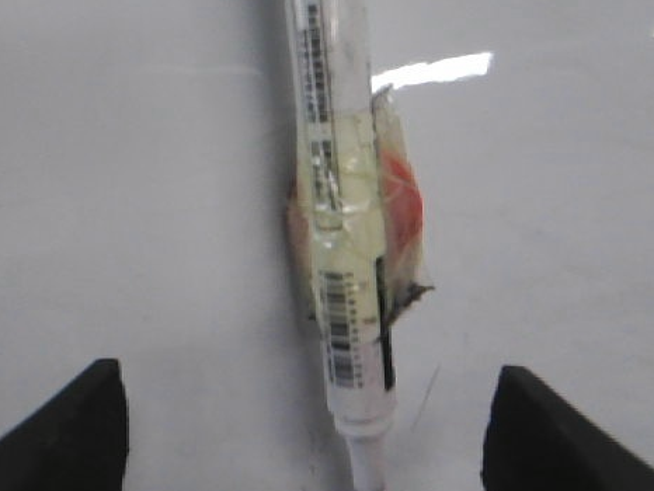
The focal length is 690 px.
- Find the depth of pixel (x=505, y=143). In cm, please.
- 16.1 cm
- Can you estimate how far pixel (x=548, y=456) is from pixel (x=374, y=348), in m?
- 0.051 m
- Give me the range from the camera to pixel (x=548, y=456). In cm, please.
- 9.4 cm
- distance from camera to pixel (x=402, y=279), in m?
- 0.148 m
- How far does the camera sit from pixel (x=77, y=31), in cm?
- 14.2 cm
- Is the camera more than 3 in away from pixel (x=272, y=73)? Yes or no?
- yes
